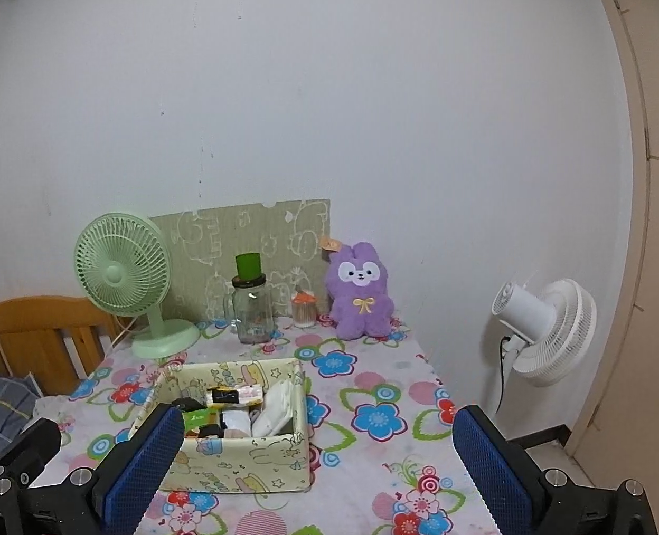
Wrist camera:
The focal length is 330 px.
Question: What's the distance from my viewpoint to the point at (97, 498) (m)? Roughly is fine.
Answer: 0.05 meters

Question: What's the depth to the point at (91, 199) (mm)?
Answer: 681 millimeters

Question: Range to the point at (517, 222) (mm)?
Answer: 792 millimeters

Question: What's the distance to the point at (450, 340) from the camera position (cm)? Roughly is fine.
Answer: 87 centimeters

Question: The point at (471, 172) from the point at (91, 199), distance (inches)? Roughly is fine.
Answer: 39 inches

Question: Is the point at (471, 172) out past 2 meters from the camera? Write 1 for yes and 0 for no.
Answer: 0

